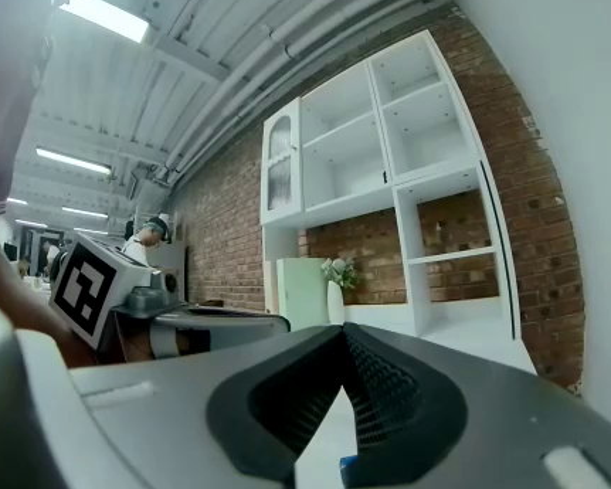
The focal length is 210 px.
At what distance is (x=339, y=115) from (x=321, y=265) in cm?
86.3

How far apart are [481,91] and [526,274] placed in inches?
33.51

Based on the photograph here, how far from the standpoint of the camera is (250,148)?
193.3 centimetres

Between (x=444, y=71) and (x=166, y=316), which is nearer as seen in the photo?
(x=166, y=316)

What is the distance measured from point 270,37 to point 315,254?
1.498 meters

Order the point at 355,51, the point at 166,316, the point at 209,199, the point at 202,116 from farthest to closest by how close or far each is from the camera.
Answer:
the point at 209,199 > the point at 202,116 > the point at 355,51 > the point at 166,316

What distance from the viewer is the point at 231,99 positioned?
5.621 feet

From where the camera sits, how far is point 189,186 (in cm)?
317.1

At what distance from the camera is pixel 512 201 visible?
0.583 metres

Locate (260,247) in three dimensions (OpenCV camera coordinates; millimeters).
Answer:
(-349, 23, 1666)

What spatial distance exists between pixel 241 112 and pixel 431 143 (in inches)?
70.92

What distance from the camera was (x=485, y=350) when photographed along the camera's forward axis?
0.379 m

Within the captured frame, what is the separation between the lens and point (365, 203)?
0.831 m

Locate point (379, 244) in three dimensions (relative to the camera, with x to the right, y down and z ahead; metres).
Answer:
(0.354, 0.003, 0.992)

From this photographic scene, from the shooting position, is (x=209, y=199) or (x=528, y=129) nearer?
(x=528, y=129)

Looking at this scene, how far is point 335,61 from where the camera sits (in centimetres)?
128.5

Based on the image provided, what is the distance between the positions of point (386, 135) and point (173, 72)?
2.336 metres

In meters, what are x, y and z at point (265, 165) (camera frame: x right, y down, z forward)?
(-0.225, -0.427, 1.131)

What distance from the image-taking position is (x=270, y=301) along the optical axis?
1.011 m

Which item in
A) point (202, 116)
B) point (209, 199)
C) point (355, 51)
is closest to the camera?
point (355, 51)

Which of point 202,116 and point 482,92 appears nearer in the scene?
point 482,92

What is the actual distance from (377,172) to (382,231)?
29.0 centimetres

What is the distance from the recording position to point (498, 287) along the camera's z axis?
61.7 cm
